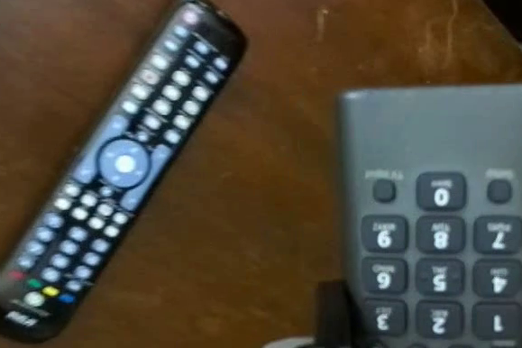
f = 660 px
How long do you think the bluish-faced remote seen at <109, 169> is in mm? 213
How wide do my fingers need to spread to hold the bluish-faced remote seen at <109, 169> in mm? 43
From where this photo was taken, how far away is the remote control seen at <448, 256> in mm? 154
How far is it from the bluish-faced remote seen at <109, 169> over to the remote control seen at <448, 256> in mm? 251
